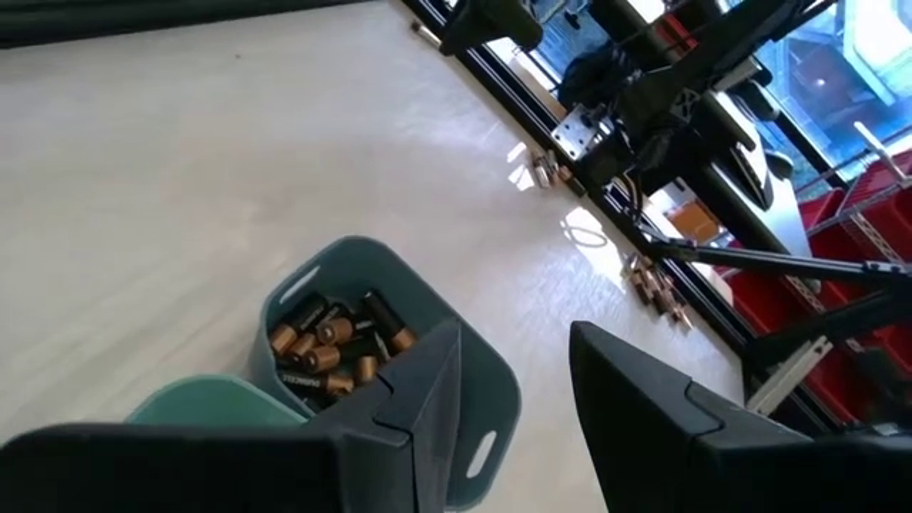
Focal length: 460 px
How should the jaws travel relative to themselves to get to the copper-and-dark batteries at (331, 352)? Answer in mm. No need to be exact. Left 85 mm, down 86 mm and forward 137 mm.
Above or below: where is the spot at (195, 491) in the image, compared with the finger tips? Below.
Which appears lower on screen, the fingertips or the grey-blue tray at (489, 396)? The grey-blue tray at (489, 396).
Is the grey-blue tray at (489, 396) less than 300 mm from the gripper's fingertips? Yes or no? Yes.
